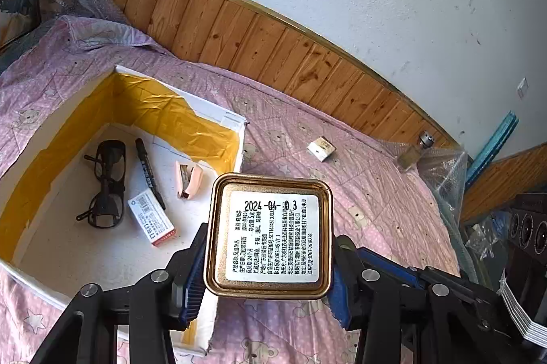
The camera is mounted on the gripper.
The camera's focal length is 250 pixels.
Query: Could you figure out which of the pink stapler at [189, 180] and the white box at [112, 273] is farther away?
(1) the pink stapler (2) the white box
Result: 1
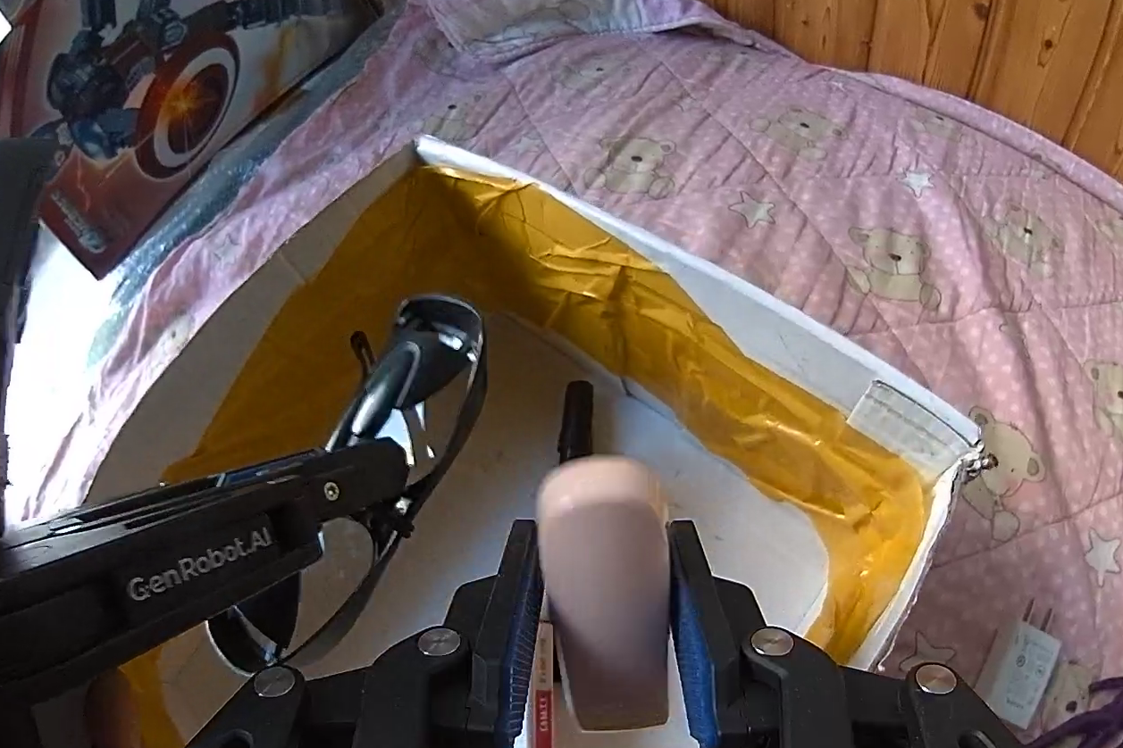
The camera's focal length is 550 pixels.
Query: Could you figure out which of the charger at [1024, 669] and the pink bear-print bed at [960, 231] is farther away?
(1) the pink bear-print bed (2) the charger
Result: 1
